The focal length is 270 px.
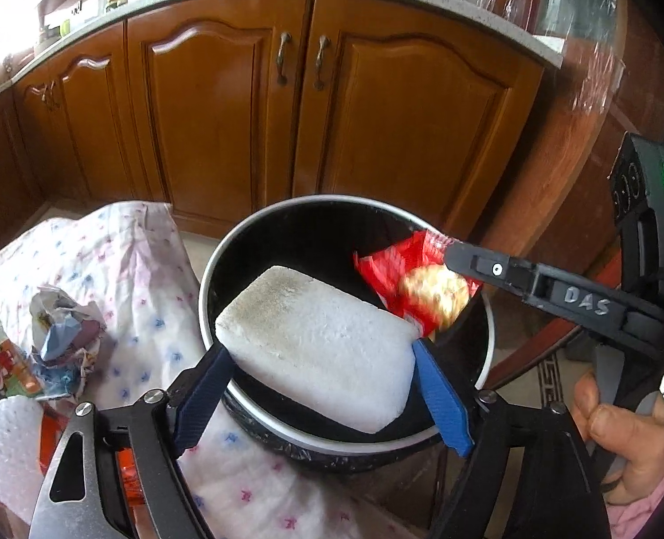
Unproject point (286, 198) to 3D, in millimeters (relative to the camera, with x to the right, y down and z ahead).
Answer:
(-108, -170, 634)

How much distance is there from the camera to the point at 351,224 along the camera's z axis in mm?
243

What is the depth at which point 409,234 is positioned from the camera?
234 mm

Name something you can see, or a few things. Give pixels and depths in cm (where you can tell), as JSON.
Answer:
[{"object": "round bin", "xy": [213, 264], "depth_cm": 16.3}, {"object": "white floral tablecloth", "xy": [125, 262], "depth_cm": 17.6}, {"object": "white foam net", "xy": [5, 448]}, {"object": "white foam block", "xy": [316, 333], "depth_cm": 10.8}, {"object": "crumpled blue-and-white wrapper", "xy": [68, 328]}, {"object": "green carton", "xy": [1, 368]}]

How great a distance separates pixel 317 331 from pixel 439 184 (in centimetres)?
53.5

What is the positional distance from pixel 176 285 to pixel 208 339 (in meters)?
0.090

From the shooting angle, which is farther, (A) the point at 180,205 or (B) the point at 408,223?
(A) the point at 180,205

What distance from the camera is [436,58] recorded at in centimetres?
34.7

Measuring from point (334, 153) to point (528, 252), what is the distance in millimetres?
457

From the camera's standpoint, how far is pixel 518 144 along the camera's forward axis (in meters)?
0.490

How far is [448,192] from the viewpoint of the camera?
550mm

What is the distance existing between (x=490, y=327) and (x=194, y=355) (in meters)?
0.194

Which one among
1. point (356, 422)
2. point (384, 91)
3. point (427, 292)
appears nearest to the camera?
point (356, 422)

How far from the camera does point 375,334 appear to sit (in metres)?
0.114

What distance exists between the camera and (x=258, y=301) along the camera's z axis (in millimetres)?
113

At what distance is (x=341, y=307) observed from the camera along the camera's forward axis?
12.2 cm

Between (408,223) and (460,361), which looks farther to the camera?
(408,223)

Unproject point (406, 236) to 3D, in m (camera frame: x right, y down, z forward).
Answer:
(0.066, -0.029, 0.236)
